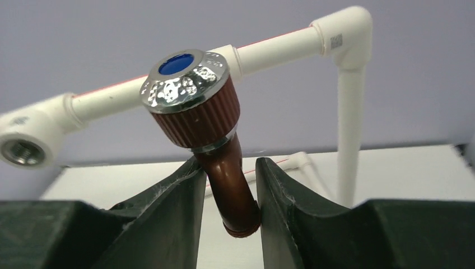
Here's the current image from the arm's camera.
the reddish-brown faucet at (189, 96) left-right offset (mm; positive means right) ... -14
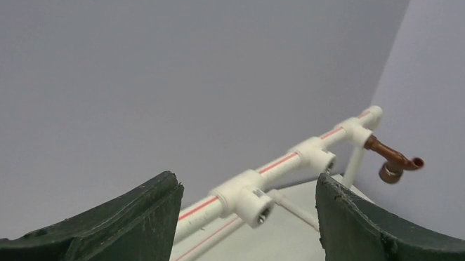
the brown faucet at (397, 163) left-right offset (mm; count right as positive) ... 239
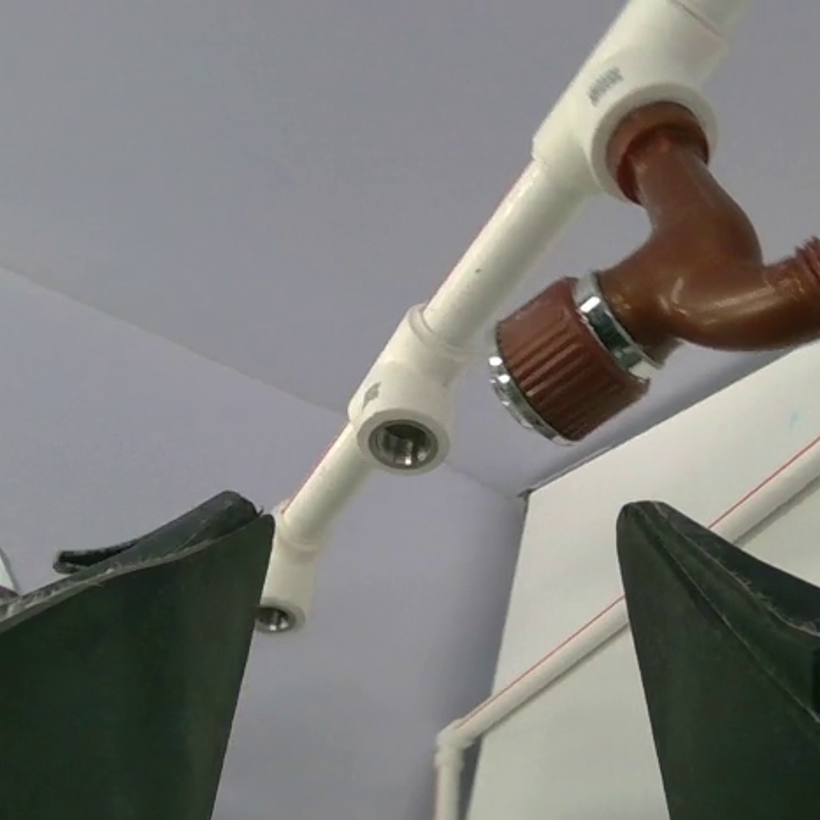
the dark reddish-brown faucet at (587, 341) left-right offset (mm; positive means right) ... 33
